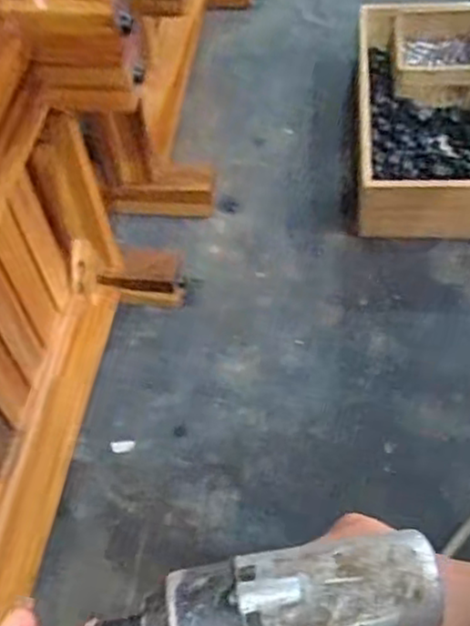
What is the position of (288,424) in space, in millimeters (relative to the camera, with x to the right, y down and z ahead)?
(55, 117, 737)

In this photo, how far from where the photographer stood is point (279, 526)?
67.1cm

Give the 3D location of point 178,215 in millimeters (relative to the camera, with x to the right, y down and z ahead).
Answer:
(-69, -118, 919)

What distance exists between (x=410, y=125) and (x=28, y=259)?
1.765 ft

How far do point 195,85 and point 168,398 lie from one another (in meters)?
0.498

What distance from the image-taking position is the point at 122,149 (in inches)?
34.79

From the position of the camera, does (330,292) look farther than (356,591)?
Yes

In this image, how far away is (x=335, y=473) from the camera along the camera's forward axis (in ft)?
2.296

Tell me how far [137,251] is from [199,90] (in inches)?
12.41

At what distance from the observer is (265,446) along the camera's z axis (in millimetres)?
723

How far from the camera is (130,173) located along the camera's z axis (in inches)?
35.62

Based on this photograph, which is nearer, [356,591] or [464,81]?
[356,591]

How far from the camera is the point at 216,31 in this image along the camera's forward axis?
3.850 ft

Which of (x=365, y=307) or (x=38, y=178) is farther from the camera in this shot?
(x=365, y=307)

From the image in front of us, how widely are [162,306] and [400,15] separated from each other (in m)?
0.547

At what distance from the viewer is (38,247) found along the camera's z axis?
739 millimetres

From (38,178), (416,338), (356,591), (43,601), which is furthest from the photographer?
(416,338)

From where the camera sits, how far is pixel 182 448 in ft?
2.396

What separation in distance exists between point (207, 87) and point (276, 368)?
0.469 m

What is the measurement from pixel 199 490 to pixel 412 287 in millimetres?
351

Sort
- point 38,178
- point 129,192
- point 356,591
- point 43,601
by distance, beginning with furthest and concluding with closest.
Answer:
point 129,192 → point 38,178 → point 43,601 → point 356,591

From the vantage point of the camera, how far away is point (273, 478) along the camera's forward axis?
70.0 centimetres

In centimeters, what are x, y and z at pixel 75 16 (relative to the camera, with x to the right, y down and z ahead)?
(-12.0, -22.1, 58.8)
